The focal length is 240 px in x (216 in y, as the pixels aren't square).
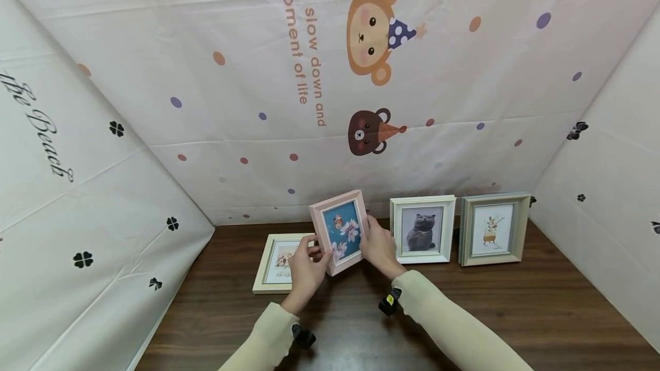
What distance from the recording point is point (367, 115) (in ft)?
1.590

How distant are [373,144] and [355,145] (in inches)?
1.65

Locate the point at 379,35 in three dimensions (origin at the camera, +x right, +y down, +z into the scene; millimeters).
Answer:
(78, -265, 384)

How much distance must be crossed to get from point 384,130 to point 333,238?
29.7 centimetres

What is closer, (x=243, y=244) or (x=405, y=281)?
(x=405, y=281)

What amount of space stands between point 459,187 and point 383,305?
404mm

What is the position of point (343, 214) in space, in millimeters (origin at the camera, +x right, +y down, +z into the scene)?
(33, 78, 591)

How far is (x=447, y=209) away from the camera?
0.583 metres

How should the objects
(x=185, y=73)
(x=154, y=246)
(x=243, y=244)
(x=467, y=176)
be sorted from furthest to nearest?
(x=243, y=244) > (x=467, y=176) > (x=154, y=246) > (x=185, y=73)

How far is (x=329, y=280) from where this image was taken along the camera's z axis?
0.613m

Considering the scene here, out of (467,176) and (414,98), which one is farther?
(467,176)

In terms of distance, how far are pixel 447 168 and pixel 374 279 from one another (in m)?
0.357

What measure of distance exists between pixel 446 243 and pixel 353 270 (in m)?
0.245

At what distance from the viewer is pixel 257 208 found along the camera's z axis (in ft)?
2.378

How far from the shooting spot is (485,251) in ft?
2.001

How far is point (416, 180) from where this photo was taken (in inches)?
24.89

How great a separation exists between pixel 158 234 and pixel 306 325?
420mm

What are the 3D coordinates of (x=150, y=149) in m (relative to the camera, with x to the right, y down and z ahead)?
(-0.405, -0.090, 0.542)

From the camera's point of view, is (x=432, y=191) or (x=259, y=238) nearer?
(x=432, y=191)

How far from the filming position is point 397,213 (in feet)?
1.932

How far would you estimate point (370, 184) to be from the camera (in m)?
0.638

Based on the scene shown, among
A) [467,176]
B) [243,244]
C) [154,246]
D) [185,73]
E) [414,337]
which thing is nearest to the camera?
[185,73]

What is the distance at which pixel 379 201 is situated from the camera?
0.712m
